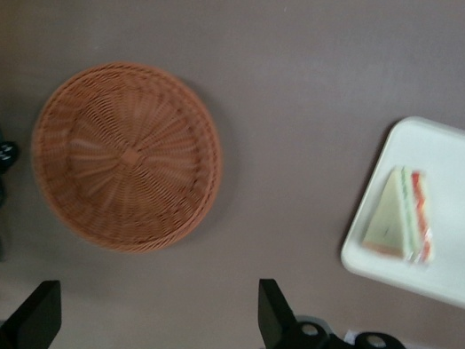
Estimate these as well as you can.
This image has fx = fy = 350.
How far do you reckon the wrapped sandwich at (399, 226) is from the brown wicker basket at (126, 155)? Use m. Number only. 0.452
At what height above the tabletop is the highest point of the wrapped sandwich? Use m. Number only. 0.041
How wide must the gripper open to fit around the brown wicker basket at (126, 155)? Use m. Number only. 0.294
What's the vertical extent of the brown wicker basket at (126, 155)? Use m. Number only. 0.049
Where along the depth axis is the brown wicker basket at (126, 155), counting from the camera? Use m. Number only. 0.560
